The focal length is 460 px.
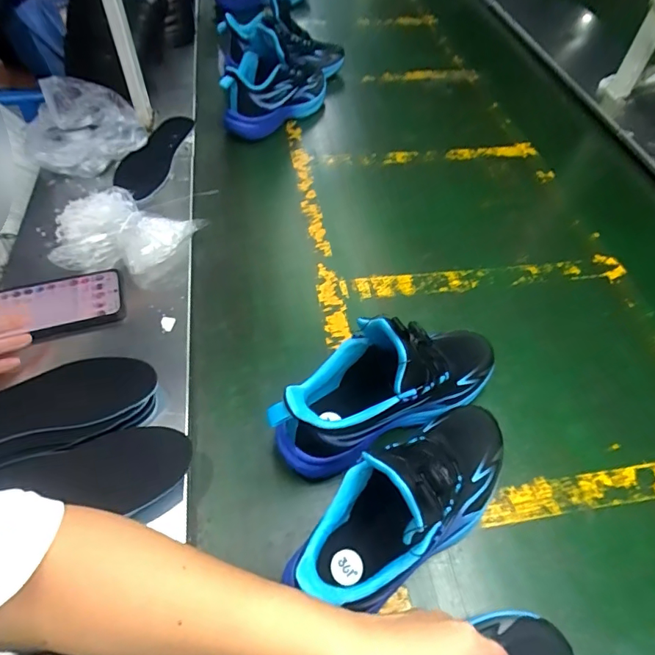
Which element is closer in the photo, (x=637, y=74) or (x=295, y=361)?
(x=295, y=361)

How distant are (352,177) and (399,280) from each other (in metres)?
0.25

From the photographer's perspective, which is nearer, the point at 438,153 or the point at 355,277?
the point at 355,277

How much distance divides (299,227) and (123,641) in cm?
56.6

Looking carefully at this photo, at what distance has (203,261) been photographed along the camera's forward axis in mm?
639

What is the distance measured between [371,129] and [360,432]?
0.67m

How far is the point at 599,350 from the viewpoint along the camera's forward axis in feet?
1.98

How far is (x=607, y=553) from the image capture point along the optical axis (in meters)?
0.45

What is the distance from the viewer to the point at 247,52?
2.922 feet

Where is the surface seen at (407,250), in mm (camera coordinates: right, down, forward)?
(120, -117, 687)

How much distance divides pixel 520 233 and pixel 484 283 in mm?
137

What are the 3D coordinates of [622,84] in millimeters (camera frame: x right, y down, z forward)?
(625, -515, 969)

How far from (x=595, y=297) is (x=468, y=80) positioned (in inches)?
25.89

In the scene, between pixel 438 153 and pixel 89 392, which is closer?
pixel 89 392

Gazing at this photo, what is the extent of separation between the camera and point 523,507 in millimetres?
465

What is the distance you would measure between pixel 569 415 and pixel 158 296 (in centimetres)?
53.2

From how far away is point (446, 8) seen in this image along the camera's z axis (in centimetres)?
134.9

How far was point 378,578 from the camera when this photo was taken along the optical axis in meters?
0.34

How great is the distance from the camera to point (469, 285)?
2.130 feet

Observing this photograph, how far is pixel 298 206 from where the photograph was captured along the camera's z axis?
744 millimetres

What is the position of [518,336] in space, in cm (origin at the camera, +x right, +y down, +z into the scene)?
(25.4, 1.2, 60.7)

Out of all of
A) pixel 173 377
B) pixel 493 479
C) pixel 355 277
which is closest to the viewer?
pixel 493 479

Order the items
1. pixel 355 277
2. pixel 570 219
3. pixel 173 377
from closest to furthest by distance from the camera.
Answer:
pixel 173 377, pixel 355 277, pixel 570 219
